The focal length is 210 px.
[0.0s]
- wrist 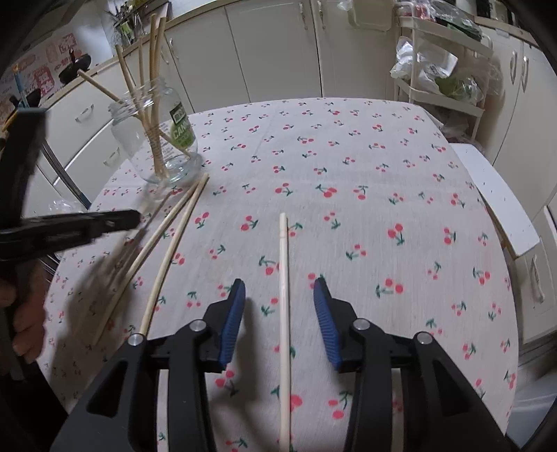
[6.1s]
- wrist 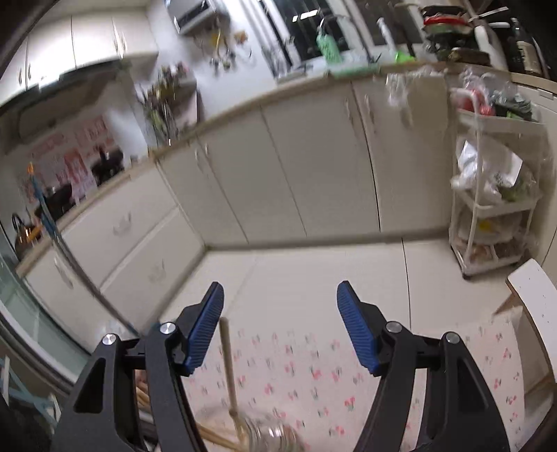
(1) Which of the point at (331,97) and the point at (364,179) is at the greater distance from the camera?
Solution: point at (364,179)
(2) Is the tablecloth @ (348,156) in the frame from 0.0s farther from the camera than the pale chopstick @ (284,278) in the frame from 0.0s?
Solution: Yes.
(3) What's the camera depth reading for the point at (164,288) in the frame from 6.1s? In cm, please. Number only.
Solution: 109.7
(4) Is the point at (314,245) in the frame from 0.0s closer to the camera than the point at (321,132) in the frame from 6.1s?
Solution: Yes.
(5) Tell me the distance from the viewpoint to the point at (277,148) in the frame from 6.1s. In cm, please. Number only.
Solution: 84.3
